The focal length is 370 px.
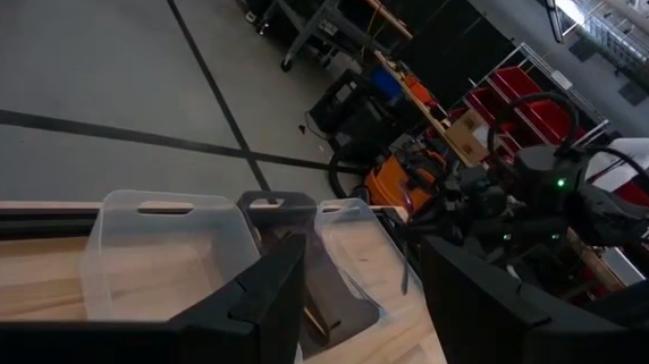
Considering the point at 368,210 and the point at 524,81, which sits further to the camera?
the point at 524,81

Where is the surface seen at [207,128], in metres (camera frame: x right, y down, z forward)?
(-0.675, -0.306, 2.137)

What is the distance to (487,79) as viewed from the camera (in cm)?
362.6

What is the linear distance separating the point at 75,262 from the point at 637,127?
461.7cm

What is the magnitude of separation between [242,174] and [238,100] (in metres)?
0.751

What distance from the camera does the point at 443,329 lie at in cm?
8.8

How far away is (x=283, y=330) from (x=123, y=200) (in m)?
0.297

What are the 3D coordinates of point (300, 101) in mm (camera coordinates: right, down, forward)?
(-216, -719, 3311)

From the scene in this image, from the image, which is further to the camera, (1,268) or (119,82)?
(119,82)

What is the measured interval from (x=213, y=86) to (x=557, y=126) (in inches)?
117.84

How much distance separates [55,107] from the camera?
60.48 inches

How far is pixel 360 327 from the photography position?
0.432 m

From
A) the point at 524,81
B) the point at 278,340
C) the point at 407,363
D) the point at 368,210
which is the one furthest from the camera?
the point at 524,81

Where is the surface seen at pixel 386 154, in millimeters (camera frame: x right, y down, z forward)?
(522, -228, 3089)

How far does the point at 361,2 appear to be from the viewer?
3.614 m

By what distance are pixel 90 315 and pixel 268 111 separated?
2.571 m

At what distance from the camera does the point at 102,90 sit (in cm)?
178.7

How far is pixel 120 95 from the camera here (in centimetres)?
184.8

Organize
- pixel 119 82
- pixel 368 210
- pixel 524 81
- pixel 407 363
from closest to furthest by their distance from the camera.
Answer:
pixel 407 363, pixel 368 210, pixel 119 82, pixel 524 81

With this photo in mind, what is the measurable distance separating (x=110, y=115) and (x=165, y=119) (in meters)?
0.278

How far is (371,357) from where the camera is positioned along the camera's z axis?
50.4 centimetres

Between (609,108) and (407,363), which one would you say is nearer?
(407,363)

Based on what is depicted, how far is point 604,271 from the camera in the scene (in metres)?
2.105
